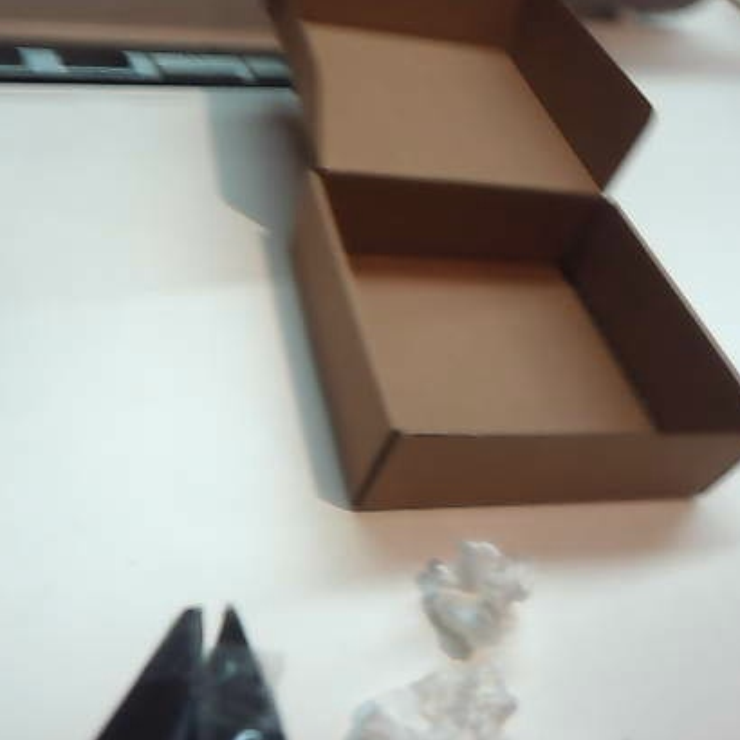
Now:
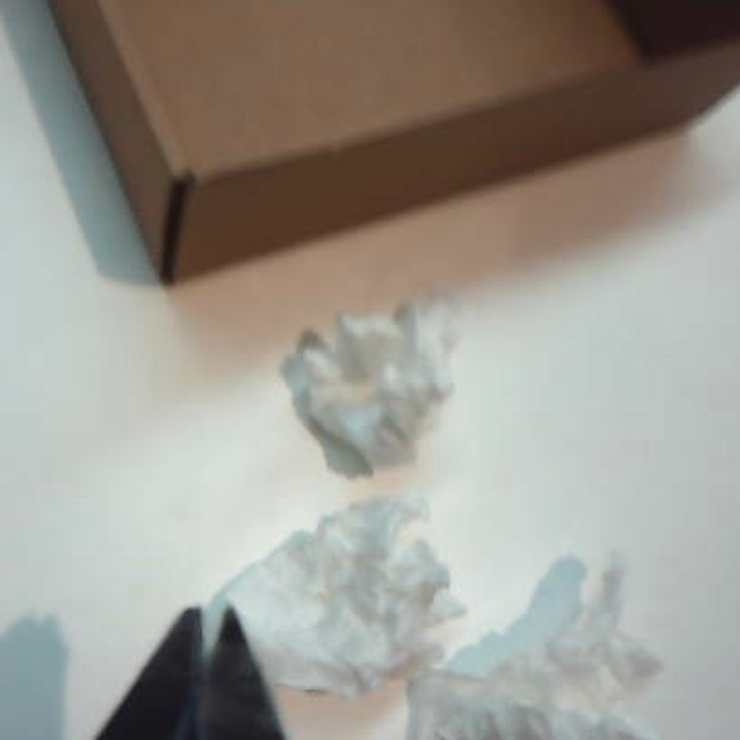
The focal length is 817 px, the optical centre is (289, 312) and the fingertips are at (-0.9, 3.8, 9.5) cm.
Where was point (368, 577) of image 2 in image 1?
[464, 701]
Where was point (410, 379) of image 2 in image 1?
[505, 578]
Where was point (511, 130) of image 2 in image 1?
[575, 457]
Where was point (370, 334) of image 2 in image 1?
[482, 550]
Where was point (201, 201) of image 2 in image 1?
[402, 446]
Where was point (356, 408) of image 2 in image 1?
[465, 607]
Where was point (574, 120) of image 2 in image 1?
[613, 462]
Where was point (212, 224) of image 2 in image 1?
[402, 466]
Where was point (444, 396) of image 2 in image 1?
[526, 596]
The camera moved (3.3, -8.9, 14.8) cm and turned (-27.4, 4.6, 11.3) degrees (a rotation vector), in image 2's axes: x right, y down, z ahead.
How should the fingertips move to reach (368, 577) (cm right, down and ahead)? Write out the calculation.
Same point in image 1: (464, 701)
Lens distortion: small
With the camera's turn undone = (464, 701) rotated by (27.4, -4.6, -11.3) degrees = (412, 254)
Shift in y = 254 - 577 = -323 px
Pixels from centre = 254 - 312 = -58 px
Depth = (focal length * move down - pixels from centre * move ahead) / shift = (817 * (-8.9) - (-58) * 14.8) / (-323) = (-7271.3 - (-858.4)) / (-323) = -6412.9 / (-323) = 19.9 cm
Right of the camera = (x - centre x) * depth / focal length = (368 - 289) * 19.9 / 817 = 1.9 cm
Down from the camera = (y - centre y) * depth / focal length = (577 - 312) * 19.9 / 817 = 6.5 cm
From the fingertips = (right, down, depth) - fingertips = (1.9, 6.5, 19.9) - (-0.9, 3.8, 9.5) = (2.8, 2.7, 10.4) cm
Would the fingertips close on that exact spot? no
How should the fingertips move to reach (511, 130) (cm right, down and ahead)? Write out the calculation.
Same point in image 1: (575, 457)
Lens distortion: small
With the camera's turn undone = (575, 457) rotated by (27.4, -4.6, -11.3) degrees = (497, 5)
Shift in y = 5 - 130 = -125 px
Pixels from centre = 5 - 312 = -307 px
Depth = (focal length * move down - pixels from centre * move ahead) / shift = (817 * (-8.9) - (-307) * 14.8) / (-125) = (-7271.3 - (-4543.6)) / (-125) = -2727.7 / (-125) = 21.8 cm
Right of the camera = (x - centre x) * depth / focal length = (511 - 289) * 21.8 / 817 = 5.9 cm
Down from the camera = (y - centre y) * depth / focal length = (130 - 312) * 21.8 / 817 = -4.9 cm
From the fingertips = (right, down, depth) - fingertips = (5.9, -4.9, 21.8) - (-0.9, 3.8, 9.5) = (6.8, -8.7, 12.3) cm
Would the fingertips close on that exact spot? no
